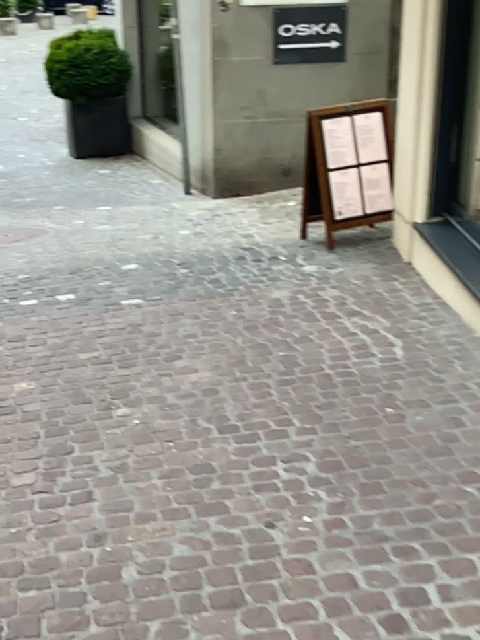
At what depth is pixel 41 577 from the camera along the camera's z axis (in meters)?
2.92

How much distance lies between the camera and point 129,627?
267 cm

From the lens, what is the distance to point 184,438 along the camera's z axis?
3.83 metres

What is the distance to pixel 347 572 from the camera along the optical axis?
2866 millimetres

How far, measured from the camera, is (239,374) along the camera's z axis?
4473 mm

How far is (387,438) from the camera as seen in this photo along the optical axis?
3.72 meters

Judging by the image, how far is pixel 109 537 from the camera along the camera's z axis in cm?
313
